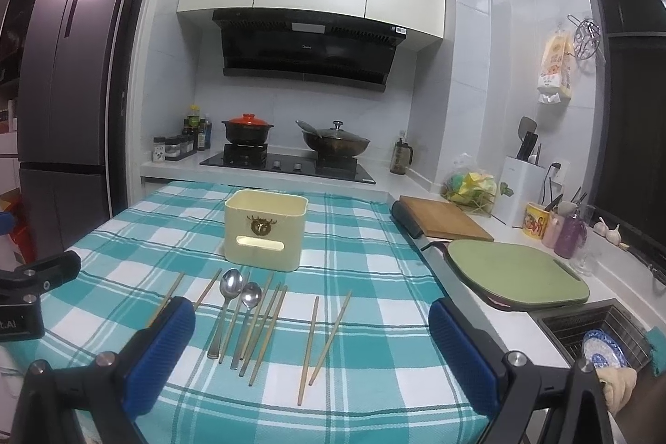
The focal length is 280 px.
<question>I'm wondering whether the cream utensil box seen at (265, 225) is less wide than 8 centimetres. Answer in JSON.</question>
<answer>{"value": false}</answer>
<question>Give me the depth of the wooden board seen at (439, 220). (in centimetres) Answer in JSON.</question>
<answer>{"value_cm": 73.7}</answer>
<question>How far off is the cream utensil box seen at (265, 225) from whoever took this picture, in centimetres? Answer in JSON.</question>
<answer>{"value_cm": 52.7}</answer>
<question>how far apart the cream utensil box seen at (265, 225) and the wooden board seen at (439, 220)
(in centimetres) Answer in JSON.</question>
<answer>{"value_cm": 49.3}</answer>
